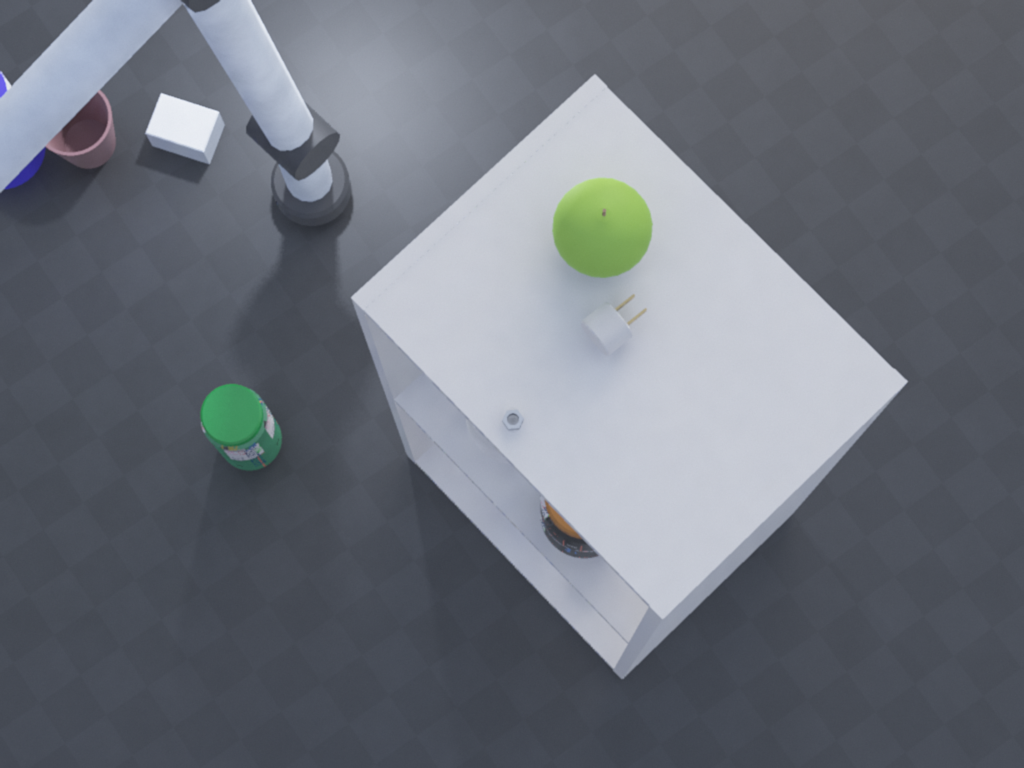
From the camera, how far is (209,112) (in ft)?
6.833

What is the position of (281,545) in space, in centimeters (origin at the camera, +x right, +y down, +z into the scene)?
(-22.7, 15.9, 203.5)

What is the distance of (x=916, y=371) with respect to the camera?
206.4 centimetres

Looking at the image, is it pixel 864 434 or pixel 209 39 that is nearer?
pixel 209 39

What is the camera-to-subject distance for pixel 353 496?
2.045m

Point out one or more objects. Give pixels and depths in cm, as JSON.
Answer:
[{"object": "block", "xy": [185, 128], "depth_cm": 208.0}, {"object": "jar", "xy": [241, 427], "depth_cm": 191.6}]

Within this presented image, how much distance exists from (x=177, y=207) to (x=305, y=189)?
0.158 m

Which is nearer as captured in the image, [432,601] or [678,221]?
[678,221]

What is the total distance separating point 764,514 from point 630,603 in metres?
0.326

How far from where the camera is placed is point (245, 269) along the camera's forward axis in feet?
6.866

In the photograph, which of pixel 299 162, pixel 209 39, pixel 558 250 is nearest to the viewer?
pixel 558 250

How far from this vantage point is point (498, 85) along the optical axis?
2130mm

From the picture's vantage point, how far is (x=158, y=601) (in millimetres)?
2026

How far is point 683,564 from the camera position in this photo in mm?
1383

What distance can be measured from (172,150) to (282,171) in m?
0.165

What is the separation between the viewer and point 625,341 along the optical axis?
4.594ft

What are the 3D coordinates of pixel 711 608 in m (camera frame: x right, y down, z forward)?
(0.195, 0.219, 2.019)

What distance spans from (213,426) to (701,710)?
543 millimetres
